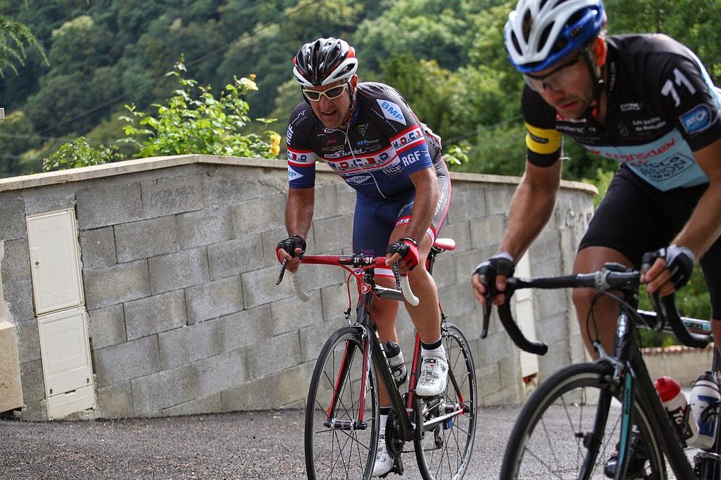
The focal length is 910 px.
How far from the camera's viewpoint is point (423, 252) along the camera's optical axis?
183 inches

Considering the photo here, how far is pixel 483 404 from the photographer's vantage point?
10.2m

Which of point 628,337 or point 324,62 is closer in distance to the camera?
point 628,337

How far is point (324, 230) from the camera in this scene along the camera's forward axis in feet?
26.7

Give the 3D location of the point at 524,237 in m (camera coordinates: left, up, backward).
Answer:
(-0.59, 0.01, -3.27)

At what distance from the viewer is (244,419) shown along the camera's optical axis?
23.5 ft

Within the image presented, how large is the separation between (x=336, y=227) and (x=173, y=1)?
131 ft

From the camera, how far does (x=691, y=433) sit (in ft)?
11.2

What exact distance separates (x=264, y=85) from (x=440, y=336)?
49767 mm

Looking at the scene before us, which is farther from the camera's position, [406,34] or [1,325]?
[406,34]

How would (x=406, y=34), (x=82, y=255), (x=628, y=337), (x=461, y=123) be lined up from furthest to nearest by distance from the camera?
1. (x=406, y=34)
2. (x=461, y=123)
3. (x=82, y=255)
4. (x=628, y=337)

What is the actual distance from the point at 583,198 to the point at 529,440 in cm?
962

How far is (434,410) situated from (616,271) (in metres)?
2.25

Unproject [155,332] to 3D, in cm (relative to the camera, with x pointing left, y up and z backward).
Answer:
(154, -69, -681)

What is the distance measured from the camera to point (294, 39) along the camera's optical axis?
63.8 metres

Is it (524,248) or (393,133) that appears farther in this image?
(393,133)

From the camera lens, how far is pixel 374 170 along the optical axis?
15.5 ft

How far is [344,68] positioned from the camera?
4.36m

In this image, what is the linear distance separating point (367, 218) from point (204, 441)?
7.09 feet

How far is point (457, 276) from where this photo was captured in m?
9.65

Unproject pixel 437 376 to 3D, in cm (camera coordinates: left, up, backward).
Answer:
(-41, -72, -482)

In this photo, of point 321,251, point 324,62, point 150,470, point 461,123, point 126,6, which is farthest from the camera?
point 461,123

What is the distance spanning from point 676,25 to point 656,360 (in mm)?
13258
